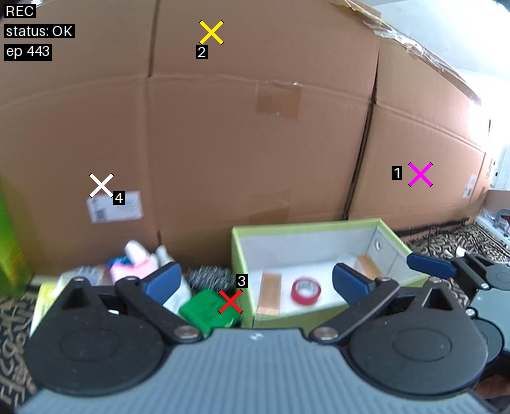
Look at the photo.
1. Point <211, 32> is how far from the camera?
0.226 m.
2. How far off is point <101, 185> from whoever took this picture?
0.273 m.
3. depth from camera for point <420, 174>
0.462 m.
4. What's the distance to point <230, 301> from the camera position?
0.345 m.
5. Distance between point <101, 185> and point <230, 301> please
0.255 m.
